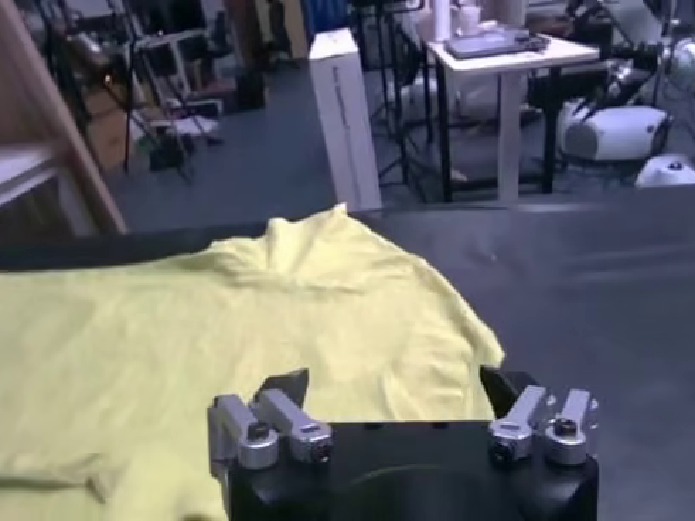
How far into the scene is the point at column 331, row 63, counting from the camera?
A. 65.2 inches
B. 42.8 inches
B
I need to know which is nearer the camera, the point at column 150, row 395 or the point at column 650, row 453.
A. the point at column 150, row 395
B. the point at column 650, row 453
B
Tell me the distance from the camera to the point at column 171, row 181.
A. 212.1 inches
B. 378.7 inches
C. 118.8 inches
C
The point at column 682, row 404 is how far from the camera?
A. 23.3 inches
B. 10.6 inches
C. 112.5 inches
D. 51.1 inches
B
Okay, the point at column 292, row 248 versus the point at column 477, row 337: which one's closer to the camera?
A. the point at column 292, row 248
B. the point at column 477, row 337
B
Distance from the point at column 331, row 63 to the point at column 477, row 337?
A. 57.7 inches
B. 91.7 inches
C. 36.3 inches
C
